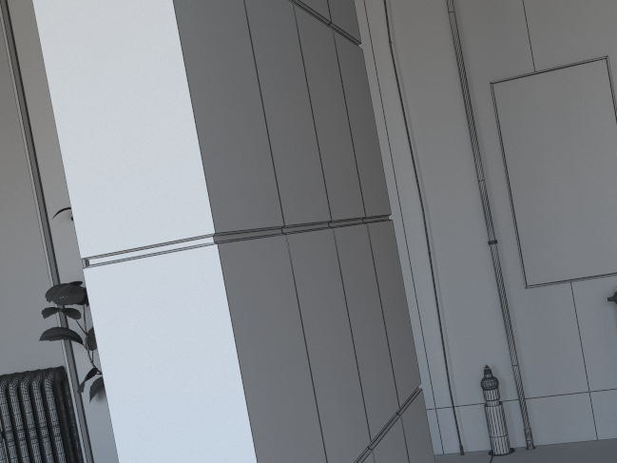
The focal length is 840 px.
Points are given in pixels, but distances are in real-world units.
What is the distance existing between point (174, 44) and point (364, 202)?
1603 mm

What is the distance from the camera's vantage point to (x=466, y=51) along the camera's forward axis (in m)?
5.44

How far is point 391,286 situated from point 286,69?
1.28 metres

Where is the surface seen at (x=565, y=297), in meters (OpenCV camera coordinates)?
(1.63, 0.42, 5.31)

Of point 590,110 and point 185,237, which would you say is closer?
point 185,237

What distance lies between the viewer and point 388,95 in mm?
5607

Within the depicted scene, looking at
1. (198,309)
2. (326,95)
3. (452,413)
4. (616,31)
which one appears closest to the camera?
(198,309)

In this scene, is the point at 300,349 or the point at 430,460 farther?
the point at 430,460

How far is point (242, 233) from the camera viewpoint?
7.49 feet

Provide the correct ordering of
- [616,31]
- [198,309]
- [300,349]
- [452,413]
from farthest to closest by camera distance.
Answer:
[452,413], [616,31], [300,349], [198,309]

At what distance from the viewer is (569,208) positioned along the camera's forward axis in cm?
527

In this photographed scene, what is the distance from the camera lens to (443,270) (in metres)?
5.54

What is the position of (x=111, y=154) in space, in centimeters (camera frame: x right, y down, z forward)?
(-50, -20, 216)

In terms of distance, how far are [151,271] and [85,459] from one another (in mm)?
3925

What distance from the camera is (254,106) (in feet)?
8.19

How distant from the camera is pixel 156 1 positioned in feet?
6.90

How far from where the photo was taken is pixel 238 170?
90.2 inches

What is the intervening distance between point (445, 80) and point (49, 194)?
273 centimetres

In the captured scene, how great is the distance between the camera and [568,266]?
17.3 ft

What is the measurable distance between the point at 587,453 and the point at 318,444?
3.10 meters

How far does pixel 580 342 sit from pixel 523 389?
1.55 feet

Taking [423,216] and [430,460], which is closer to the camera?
[430,460]

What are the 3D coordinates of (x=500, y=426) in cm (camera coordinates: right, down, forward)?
(123, 125, 534)
